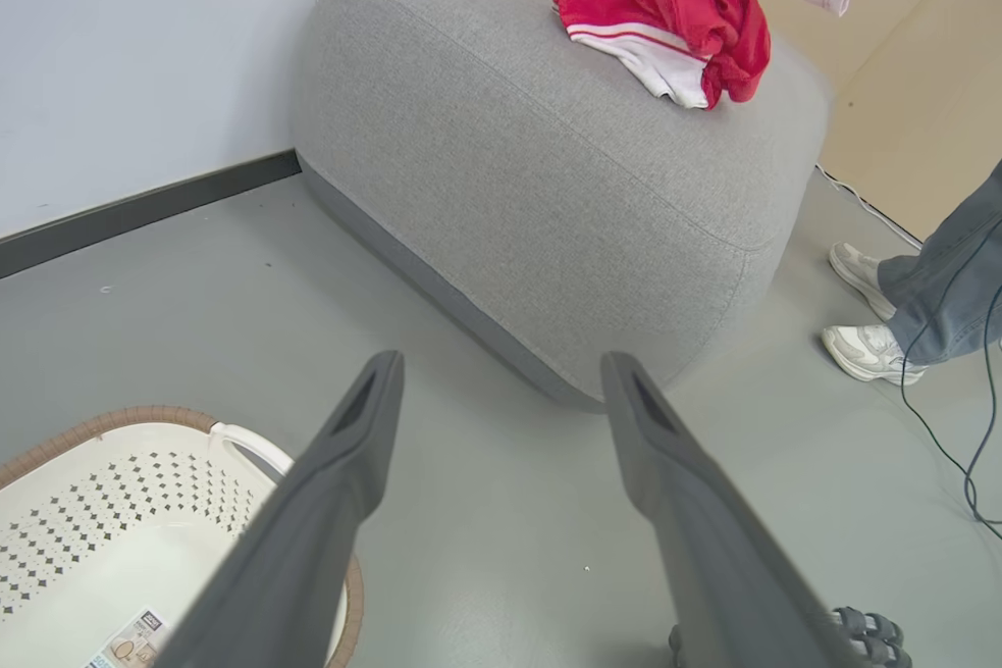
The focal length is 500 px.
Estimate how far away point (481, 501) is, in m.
0.532
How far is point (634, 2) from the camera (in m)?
0.450
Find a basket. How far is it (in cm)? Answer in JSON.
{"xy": [39, 578], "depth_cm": 32.8}
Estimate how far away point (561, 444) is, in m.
0.621
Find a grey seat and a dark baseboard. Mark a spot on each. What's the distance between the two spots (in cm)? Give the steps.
Grey seat: pixel (578, 206), depth: about 43.4 cm
Dark baseboard: pixel (48, 245), depth: about 48.1 cm
Difference in the image plane: about 52.2 cm
Depth difference = 48.1 - 43.4 = 4.7 cm
Total distance = sqrt(difference in the image plane^2 + depth difference^2) = sqrt(52.2^2 + 4.7^2) = 52.4 cm
